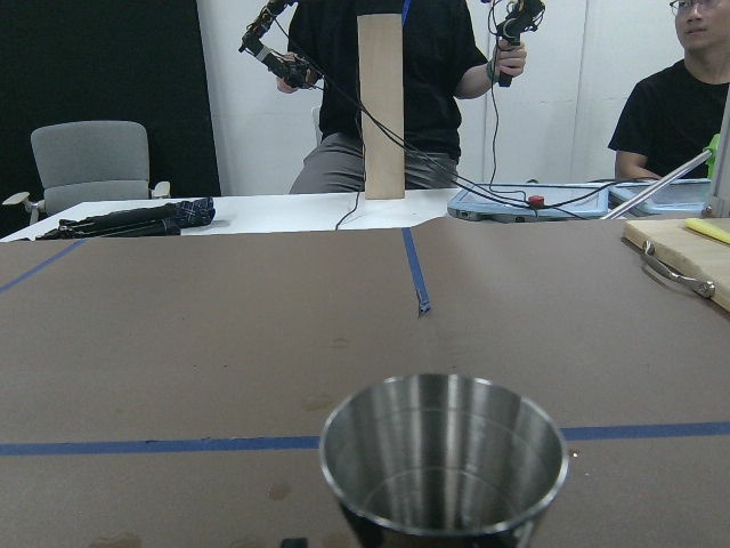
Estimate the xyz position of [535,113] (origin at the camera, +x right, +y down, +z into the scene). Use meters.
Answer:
(0.786, -0.755, 2.453)

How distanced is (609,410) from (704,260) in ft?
0.792

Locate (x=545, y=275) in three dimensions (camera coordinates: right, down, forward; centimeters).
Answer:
(16.7, -0.1, 49.3)

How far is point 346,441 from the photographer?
12.1 centimetres

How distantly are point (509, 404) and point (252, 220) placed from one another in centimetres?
104.4

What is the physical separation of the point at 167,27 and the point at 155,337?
214.5 cm

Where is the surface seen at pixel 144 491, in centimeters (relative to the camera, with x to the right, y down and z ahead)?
(-10.8, 10.5, 25.8)

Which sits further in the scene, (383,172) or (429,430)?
(383,172)

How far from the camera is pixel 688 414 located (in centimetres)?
29.5

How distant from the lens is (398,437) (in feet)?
0.431

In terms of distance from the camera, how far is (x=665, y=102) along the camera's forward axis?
5.347 ft

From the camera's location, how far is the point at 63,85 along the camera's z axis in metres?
2.193

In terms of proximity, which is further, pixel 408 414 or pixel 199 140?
pixel 199 140

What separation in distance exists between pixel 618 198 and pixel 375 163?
20.54 inches

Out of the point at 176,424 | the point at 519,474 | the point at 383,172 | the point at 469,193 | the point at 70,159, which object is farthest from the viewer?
the point at 70,159

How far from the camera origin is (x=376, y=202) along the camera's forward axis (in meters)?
1.225

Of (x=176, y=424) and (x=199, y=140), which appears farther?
(x=199, y=140)

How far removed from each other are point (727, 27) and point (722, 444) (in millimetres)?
1669

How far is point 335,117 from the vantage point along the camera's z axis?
5.346 ft

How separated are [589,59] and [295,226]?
1.934 m

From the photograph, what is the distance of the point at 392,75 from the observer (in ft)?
3.804

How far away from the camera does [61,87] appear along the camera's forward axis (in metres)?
2.196

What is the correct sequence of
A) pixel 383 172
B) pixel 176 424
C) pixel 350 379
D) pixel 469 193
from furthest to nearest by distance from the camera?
pixel 383 172 → pixel 469 193 → pixel 350 379 → pixel 176 424
